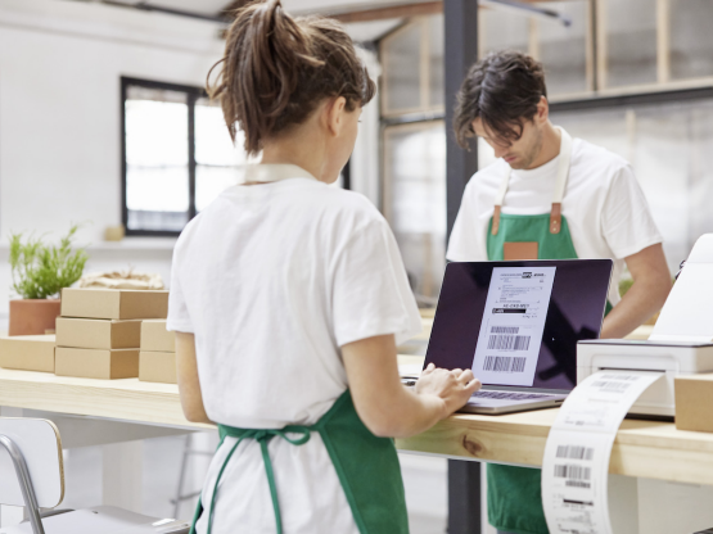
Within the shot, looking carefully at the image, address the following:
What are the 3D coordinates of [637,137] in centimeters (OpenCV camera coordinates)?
(239, -110, 776)

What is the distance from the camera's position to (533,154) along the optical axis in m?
2.27

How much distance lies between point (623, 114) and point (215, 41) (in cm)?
385

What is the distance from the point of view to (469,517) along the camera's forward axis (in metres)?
2.53

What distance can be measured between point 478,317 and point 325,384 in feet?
1.65

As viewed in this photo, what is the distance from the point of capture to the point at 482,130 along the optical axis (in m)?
2.24

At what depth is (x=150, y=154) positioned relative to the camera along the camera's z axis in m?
8.17

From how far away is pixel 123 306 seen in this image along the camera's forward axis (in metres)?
2.09

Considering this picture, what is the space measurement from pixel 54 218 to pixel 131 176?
0.87m

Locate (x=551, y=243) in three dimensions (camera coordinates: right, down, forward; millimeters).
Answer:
(472, -57, 2205)

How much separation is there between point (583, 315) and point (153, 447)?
5770 mm

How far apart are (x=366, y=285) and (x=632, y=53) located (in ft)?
24.3

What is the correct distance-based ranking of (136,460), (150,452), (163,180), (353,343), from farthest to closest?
(163,180) → (150,452) → (136,460) → (353,343)

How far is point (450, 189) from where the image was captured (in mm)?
2690

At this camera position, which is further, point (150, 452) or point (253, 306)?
point (150, 452)

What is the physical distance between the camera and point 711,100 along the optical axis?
7.40 m

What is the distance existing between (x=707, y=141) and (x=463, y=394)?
22.2 feet

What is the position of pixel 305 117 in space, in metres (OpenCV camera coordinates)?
(-0.07, -0.20, 1.21)

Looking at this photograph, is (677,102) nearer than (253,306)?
No

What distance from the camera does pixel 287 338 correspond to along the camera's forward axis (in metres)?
1.16

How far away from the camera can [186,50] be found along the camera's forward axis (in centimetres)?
849

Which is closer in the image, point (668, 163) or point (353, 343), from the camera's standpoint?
point (353, 343)

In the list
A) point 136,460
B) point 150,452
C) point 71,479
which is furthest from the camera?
point 150,452
